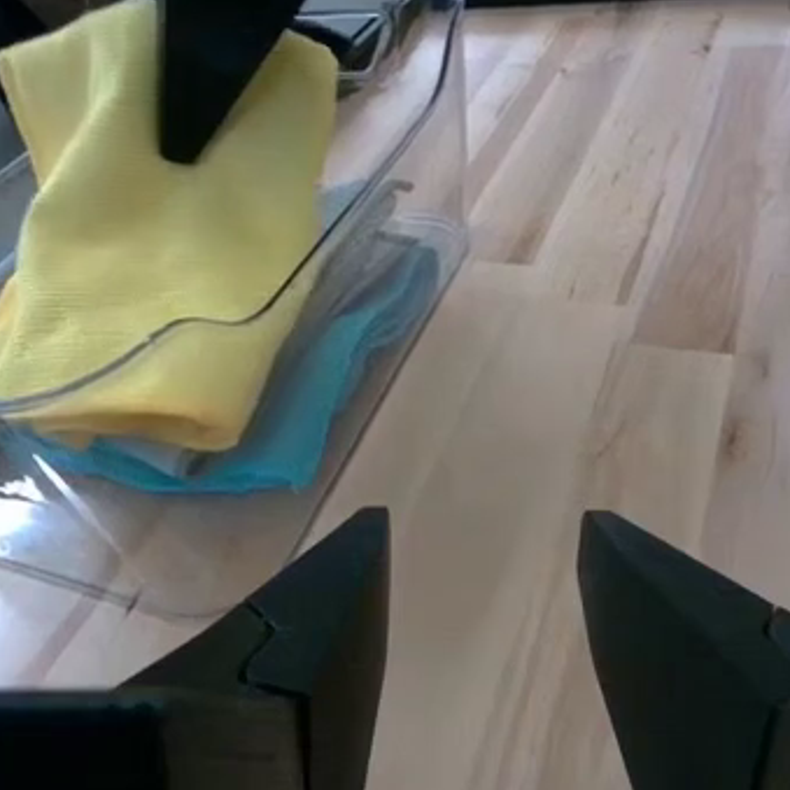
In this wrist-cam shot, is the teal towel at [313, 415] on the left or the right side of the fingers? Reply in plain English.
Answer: For the teal towel at [313, 415], it's left.
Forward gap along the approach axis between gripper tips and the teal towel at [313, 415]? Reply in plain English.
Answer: Still 14.9 centimetres.
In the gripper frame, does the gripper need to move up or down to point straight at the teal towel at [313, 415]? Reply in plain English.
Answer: Shift down.
